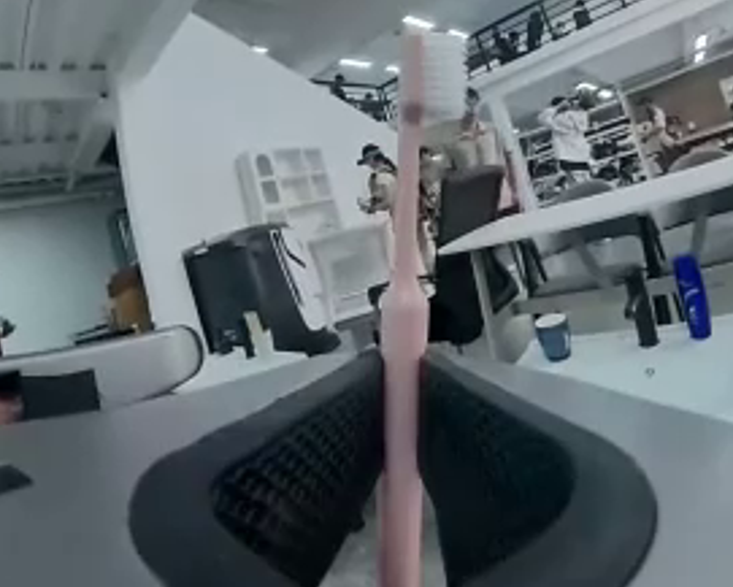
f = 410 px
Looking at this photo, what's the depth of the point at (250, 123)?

~3.84 m

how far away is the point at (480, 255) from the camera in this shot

~1.32 m

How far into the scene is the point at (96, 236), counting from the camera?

~4.59 m

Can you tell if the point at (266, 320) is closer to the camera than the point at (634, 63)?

Yes

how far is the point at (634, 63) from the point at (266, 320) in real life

~6.10 m

